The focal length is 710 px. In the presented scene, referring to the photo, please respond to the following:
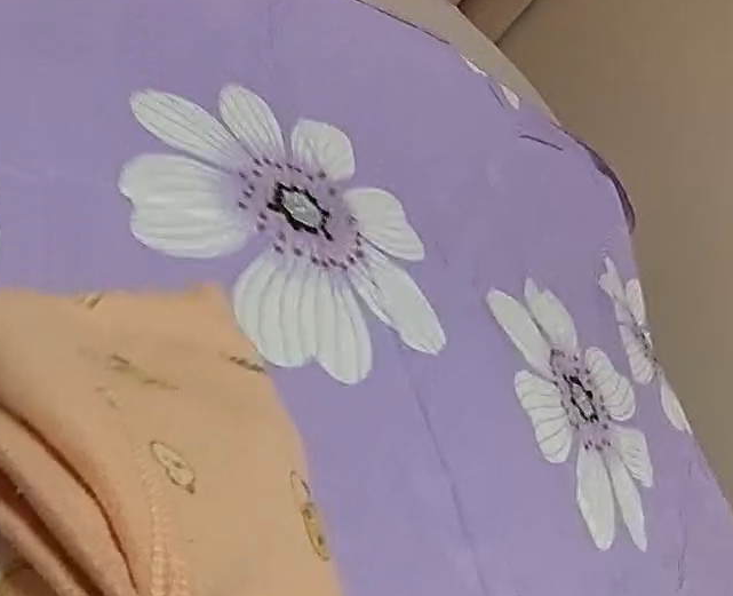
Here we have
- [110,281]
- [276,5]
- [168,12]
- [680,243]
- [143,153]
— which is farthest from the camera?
[680,243]

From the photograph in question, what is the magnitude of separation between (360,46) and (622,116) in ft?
3.290

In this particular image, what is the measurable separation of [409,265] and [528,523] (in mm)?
187

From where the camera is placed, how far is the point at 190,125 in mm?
415

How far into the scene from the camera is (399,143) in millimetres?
606

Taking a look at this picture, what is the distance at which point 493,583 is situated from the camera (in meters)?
0.332

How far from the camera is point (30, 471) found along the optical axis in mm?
99

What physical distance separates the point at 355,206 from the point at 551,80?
1261mm

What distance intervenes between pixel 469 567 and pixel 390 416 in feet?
0.281

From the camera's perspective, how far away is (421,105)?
2.123ft

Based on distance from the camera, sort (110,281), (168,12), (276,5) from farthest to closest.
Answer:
(276,5)
(168,12)
(110,281)

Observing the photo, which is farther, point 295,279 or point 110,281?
point 295,279

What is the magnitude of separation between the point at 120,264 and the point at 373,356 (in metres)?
0.148

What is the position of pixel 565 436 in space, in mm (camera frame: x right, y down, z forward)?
(149, 93, 498)

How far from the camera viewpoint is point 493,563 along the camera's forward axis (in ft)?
1.122

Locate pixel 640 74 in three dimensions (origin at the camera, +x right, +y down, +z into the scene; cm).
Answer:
(61.4, -49.9, 140.0)

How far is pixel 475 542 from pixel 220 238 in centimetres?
20.2

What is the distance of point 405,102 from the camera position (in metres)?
0.633

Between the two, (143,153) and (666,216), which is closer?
(143,153)

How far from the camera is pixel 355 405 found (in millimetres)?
342

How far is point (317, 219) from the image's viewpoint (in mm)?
437

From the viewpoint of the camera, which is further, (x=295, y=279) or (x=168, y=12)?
(x=168, y=12)

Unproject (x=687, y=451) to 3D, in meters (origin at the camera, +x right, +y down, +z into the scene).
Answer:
(0.366, 0.144, 0.714)
